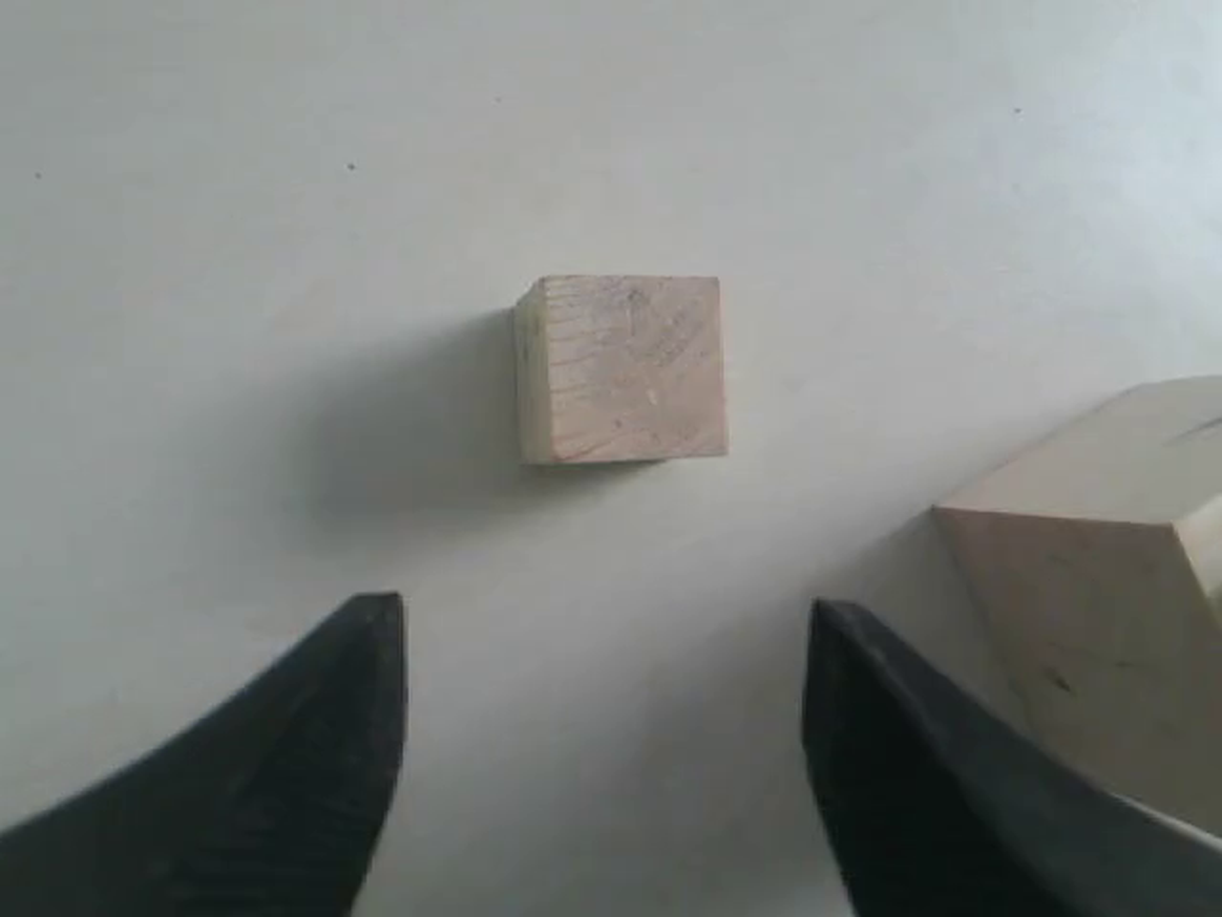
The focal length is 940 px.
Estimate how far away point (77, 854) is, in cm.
6.3
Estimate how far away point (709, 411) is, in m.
0.194
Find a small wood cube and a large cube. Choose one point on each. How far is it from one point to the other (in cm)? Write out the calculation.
Small wood cube: at (621, 383), depth: about 18.9 cm
Large cube: at (1089, 543), depth: about 20.7 cm
Difference in the image plane: about 10.8 cm
Depth difference = 20.7 - 18.9 = 1.8 cm
Straight-line distance = sqrt(difference in the image plane^2 + depth difference^2) = sqrt(10.8^2 + 1.8^2) = 10.9 cm
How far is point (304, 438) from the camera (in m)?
0.211
